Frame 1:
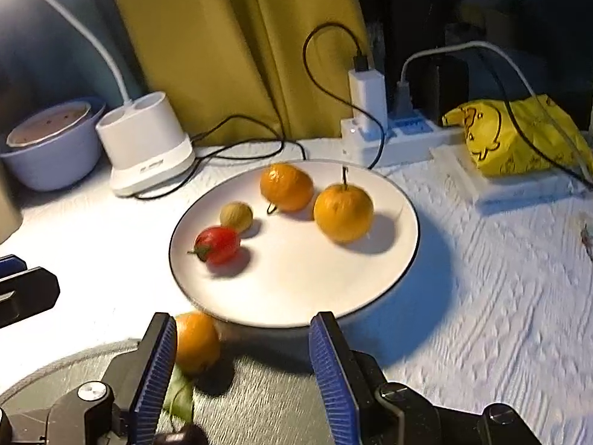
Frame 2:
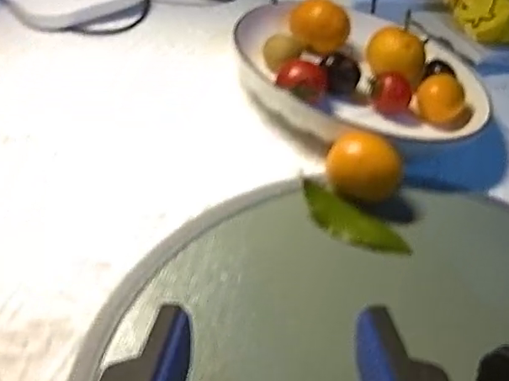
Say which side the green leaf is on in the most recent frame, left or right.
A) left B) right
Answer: B)
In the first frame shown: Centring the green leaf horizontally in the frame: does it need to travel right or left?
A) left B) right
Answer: B)
